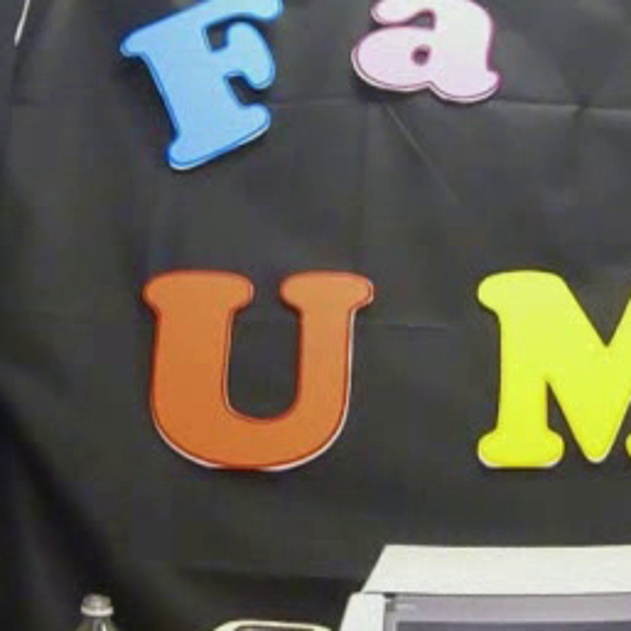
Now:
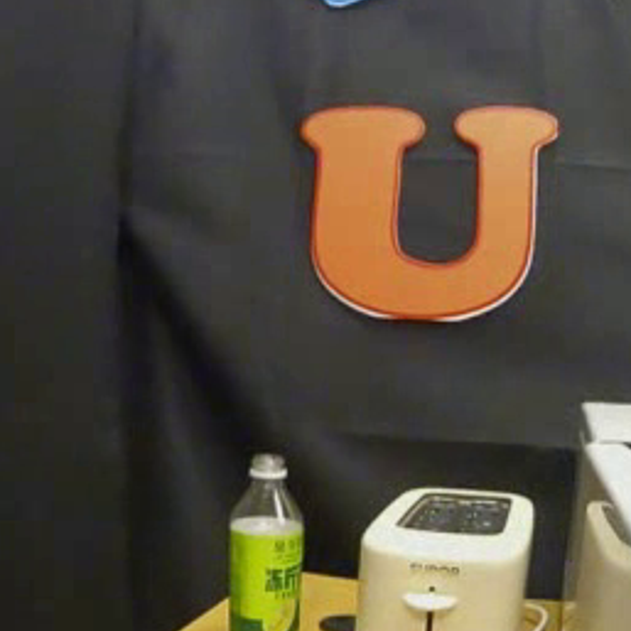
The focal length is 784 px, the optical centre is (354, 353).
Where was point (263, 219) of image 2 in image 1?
[109, 376]
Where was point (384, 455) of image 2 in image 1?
[215, 587]
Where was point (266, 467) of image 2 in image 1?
[94, 606]
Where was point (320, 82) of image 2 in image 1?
[161, 245]
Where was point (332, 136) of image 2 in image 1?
[171, 299]
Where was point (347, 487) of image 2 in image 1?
[181, 615]
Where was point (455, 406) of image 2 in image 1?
[277, 545]
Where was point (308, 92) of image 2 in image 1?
[150, 254]
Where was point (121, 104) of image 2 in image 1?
out of view
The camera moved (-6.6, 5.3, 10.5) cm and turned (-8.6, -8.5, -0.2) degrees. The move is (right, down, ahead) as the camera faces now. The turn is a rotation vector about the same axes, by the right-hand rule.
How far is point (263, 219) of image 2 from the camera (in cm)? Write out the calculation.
In image 1: (109, 376)
Lens distortion: too large to triangulate
Estimated depth ≈ 89.4 cm
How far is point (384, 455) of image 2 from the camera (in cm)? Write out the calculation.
In image 1: (215, 587)
Lens distortion: too large to triangulate
Estimated depth ≈ 87.6 cm
